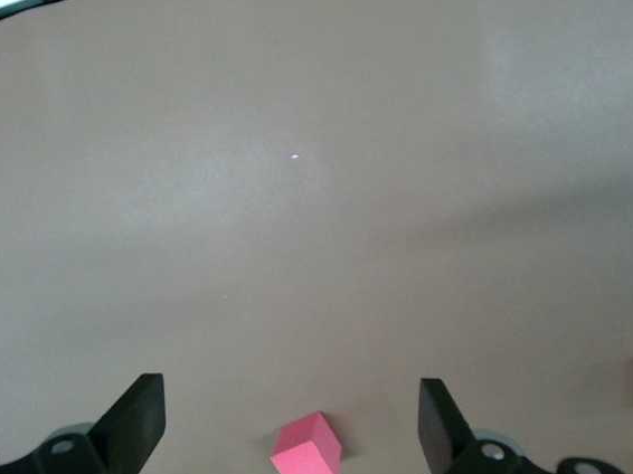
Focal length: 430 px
**I want to know how far the point at (3, 470) is from the pinkish-red cube located at (305, 453). Measure in millimeters. Answer in a sentence.**
The 3D distance between the point at (3, 470) and the pinkish-red cube located at (305, 453) comes to 461 millimeters.

**What depth would a depth sensor at the camera report for the pinkish-red cube located at (305, 453) (millimeters)? Answer in a sentence.**
Looking through the camera, the pinkish-red cube located at (305, 453) is about 512 millimeters away.

**Could you tell me how far apart the point at (341, 397) and the point at (280, 209) really are (millimeters)? Answer in a sentence.**
The distance from the point at (341, 397) to the point at (280, 209) is 253 millimeters.

**Camera-to-point at (261, 91) range (millimeters)? Answer in a sentence.**
From the viewpoint of this photo, the point at (261, 91) is 503 millimeters away.

**Give me the depth of the point at (280, 209). Measure in millimeters. Tell me briefly.**
The point at (280, 209) is at a depth of 524 millimeters.

